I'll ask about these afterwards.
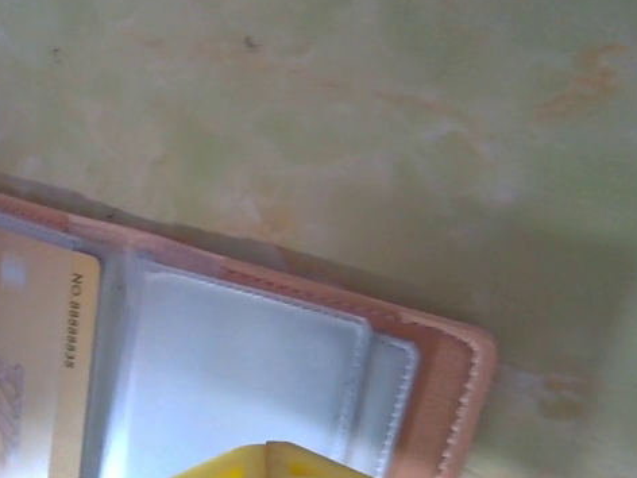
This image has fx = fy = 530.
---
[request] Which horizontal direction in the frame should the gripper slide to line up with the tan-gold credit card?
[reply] left
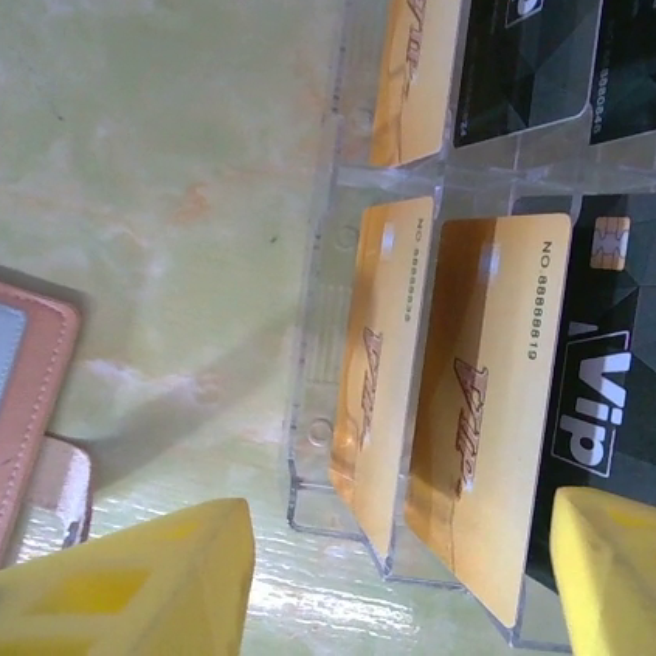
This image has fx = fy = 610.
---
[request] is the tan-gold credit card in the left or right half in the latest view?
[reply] right
